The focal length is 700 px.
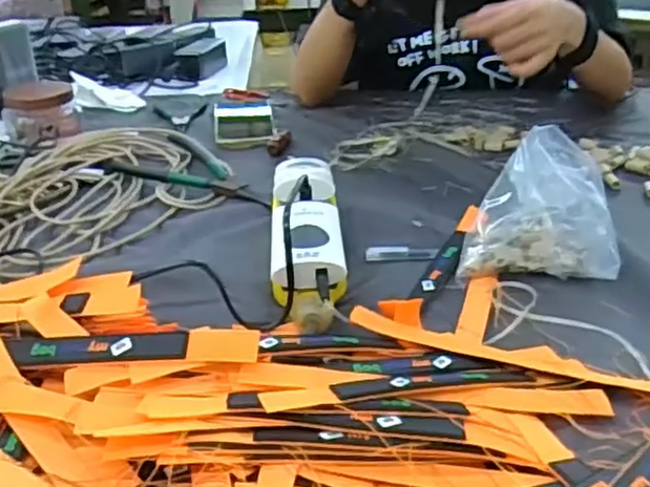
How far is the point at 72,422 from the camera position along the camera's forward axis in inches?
15.71

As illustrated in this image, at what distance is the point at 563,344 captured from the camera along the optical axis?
19.34 inches

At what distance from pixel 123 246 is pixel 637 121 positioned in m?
0.64

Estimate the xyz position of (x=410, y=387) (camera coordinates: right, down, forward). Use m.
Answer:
(0.050, 0.086, 0.417)

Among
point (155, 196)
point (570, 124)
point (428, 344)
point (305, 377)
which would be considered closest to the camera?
point (305, 377)

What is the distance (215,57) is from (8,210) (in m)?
0.64

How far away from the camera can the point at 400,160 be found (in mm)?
811

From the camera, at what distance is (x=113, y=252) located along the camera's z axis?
64.0 cm

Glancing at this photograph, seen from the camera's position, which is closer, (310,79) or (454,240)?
(454,240)

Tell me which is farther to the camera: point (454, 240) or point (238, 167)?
point (238, 167)

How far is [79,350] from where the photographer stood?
17.32 inches

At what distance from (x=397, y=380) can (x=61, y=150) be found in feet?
1.81

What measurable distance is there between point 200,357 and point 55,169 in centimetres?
44.2

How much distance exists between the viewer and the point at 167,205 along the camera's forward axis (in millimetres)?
727

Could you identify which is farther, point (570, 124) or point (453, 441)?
point (570, 124)

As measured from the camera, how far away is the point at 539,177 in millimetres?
550

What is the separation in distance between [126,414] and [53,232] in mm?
324

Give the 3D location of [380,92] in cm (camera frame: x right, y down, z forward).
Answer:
(8.0, -21.7, 101.2)

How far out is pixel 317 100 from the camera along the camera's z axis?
96.5 cm

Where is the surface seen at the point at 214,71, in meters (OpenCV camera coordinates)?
(-0.191, -0.298, 1.220)

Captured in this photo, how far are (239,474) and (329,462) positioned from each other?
4.7 cm

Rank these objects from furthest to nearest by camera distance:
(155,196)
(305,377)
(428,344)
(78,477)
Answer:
(155,196) → (428,344) → (305,377) → (78,477)

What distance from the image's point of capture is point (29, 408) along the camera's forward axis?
41.1cm
